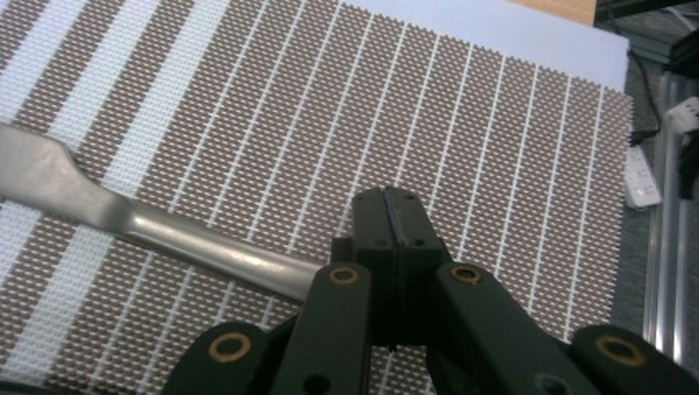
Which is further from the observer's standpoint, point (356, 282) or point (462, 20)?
point (462, 20)

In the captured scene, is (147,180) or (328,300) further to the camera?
(147,180)

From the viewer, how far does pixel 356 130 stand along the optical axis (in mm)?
120

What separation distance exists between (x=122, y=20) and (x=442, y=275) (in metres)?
0.134

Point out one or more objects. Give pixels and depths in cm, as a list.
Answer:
- striped mat [497,124]: 12.5 cm
- metal utensil handle [150,224]: 10.5 cm

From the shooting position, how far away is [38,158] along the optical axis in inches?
4.27

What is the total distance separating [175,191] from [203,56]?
48 millimetres

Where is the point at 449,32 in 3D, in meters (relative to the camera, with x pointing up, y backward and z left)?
(0.062, -0.133, -0.037)

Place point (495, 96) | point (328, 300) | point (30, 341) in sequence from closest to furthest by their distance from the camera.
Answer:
point (328, 300) → point (30, 341) → point (495, 96)

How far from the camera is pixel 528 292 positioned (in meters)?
0.112

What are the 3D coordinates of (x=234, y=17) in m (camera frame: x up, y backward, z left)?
(0.064, -0.127, 0.041)

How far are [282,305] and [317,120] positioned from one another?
0.060m

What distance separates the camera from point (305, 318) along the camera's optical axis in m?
0.059

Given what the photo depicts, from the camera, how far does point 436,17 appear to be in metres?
0.134

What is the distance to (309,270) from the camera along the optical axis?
10.6cm

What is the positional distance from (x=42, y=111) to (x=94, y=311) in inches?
2.62

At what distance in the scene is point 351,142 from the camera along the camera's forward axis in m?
0.119

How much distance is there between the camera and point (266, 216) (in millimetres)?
111
